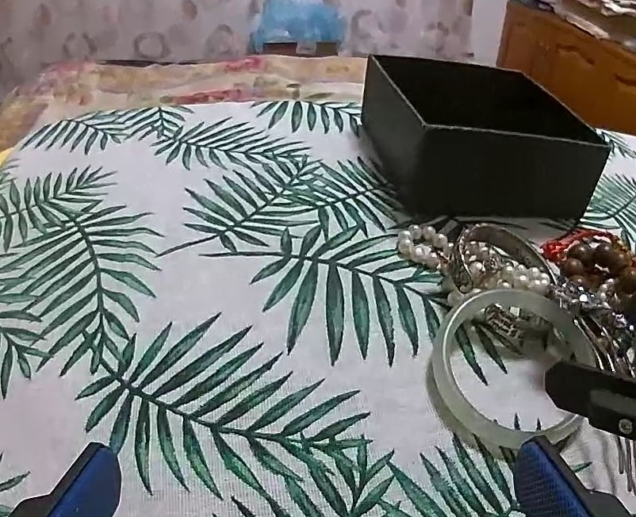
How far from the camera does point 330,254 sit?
24.0 centimetres

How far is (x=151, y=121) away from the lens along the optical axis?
1.157 ft

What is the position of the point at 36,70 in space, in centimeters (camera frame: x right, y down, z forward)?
(-124.8, -87.3, 181.8)

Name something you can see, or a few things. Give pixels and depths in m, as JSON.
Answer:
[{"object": "palm-leaf cloth", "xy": [191, 323], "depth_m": 0.200}]

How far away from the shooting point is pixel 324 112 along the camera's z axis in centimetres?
37.7

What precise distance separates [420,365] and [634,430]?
0.307 feet

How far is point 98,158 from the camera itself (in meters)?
0.305

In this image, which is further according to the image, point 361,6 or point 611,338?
point 361,6

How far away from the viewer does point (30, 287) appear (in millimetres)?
209

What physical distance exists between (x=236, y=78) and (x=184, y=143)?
1.038 metres

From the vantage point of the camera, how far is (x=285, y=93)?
3.935 ft

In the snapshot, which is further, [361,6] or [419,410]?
[361,6]

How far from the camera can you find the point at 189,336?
19.4cm

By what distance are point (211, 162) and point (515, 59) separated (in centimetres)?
215.0

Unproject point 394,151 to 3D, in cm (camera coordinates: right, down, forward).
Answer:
(4.5, -6.4, 28.5)

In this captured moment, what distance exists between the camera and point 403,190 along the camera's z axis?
0.899ft

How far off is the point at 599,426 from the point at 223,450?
0.124m

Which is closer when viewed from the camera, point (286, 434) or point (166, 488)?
point (166, 488)
